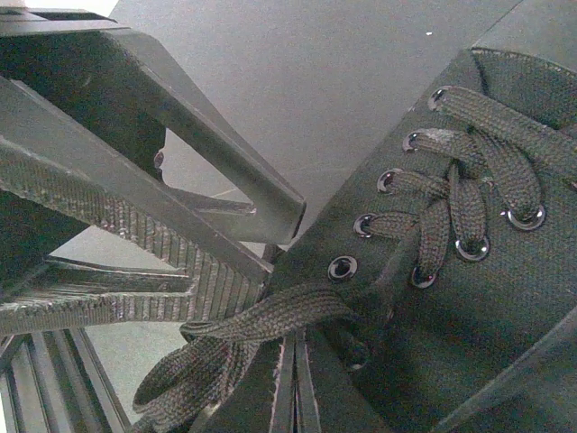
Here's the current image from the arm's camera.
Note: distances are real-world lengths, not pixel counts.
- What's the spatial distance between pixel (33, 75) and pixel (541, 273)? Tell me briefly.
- The distance is about 13.6 cm.
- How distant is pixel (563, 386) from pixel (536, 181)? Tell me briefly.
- 6.2 cm
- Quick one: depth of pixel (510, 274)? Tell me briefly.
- About 9.3 cm from the camera.
